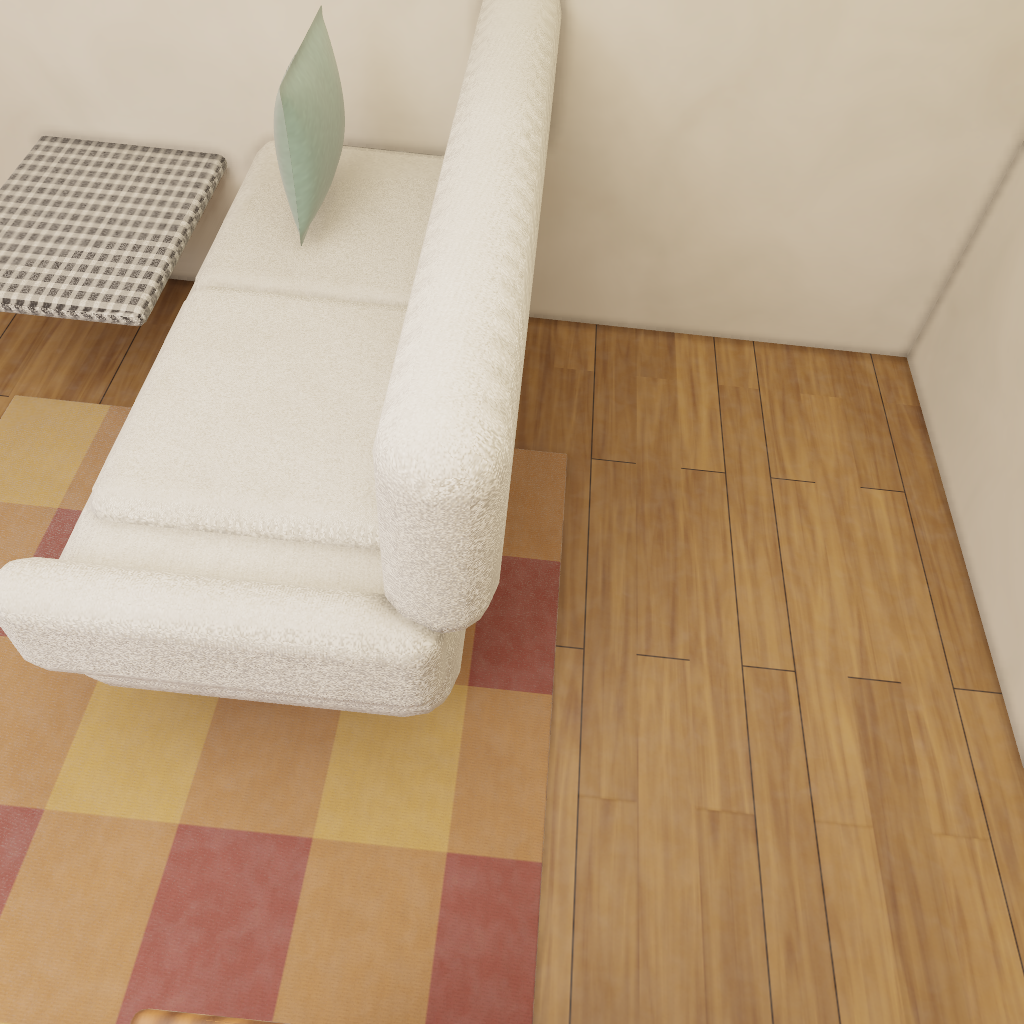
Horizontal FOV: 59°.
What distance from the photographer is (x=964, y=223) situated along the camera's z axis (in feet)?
8.484

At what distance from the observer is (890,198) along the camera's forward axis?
2.545 metres

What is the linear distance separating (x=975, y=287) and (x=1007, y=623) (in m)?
0.979

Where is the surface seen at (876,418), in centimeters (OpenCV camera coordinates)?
(112.6, -28.9, 278.7)

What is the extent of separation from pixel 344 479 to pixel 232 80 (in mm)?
1382

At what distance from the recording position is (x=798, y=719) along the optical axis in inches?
83.84

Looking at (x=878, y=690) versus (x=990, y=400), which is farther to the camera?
(x=990, y=400)

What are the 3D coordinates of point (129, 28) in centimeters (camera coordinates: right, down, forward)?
(-99.7, -126.1, 235.2)

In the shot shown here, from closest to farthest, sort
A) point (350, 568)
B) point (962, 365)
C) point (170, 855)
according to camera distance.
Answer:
point (350, 568)
point (170, 855)
point (962, 365)

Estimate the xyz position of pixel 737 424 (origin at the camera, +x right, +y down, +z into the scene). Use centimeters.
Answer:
(68.2, -26.5, 273.0)

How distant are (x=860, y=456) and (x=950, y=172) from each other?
2.658ft

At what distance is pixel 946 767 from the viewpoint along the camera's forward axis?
2.078m

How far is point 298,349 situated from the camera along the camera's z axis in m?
1.946

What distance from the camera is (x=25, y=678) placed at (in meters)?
2.052

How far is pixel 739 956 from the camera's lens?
5.893ft

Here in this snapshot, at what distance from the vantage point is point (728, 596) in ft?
7.661

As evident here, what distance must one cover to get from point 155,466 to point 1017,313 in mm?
2116

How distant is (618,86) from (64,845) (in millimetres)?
2214

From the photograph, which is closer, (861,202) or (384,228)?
(384,228)

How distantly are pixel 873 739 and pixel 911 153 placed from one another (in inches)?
61.19

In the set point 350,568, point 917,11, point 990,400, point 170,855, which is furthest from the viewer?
point 990,400

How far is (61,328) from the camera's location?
2796mm
